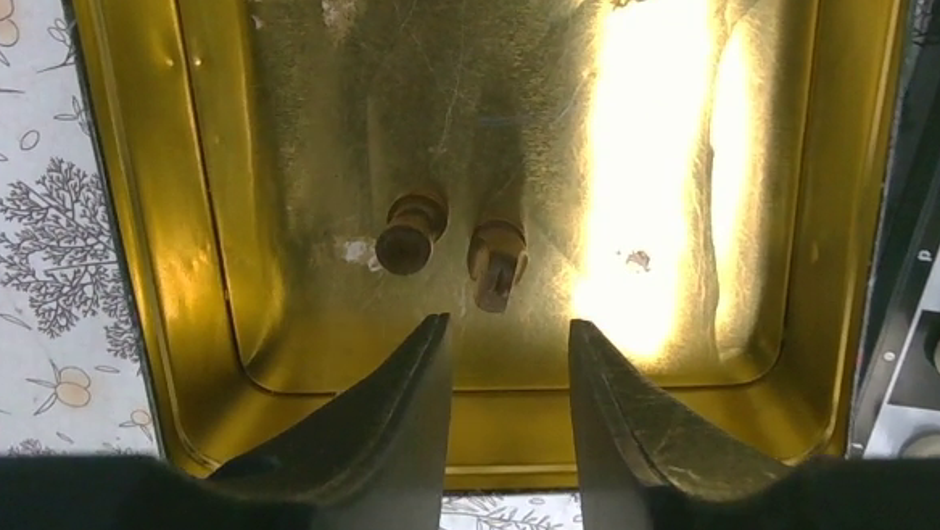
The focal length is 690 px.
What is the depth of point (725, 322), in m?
0.209
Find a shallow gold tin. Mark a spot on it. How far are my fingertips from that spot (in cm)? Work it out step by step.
Where the fingertips would meet: at (512, 330), depth ≈ 14.9 cm
Shallow gold tin: at (564, 37), depth ≈ 18.3 cm
Forward = object depth - fingertip depth = 18.3 - 14.9 = 3.4 cm
Right of the fingertips ≈ 1.3 cm
Down from the fingertips ≈ -7.3 cm
Distance = √(forward² + right² + down²) = √(3.4² + 1.3² + (-7.3)²) = 8.2 cm
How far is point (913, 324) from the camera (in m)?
0.196
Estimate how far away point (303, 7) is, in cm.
18.0
